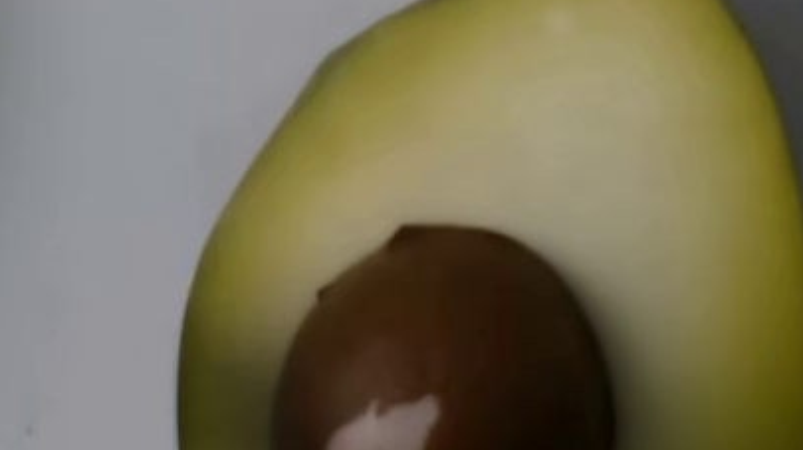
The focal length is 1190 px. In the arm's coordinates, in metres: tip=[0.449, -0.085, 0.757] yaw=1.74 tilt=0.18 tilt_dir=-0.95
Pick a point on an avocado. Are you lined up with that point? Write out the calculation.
Avocado: at (522, 274)
Going straight down, the gripper lands at: (405, 390)
Error right in the image ≈ 0.010 m
Error up in the image ≈ 0.019 m
Image right, in the arm's axes = (cos(yaw), sin(yaw)) = (cos(1.74), sin(1.74)) = (-0.168, 0.986)
Image up, in the arm's axes = (-sin(yaw), cos(yaw)) = (-0.986, -0.168)
Move = error right × image right + error up × image up = 0.010 × (-0.168, 0.986) + 0.019 × (-0.986, -0.168) = (-0.020, 0.007) m
Goal = tip + move = (0.449, -0.085) + (-0.020, 0.007) = (0.429, -0.078) m
Distance to move = √((-0.020)² + 0.007²) = 0.021 m
Lined up (within 0.02 m)? 0.021 ≥ 0.02, so no
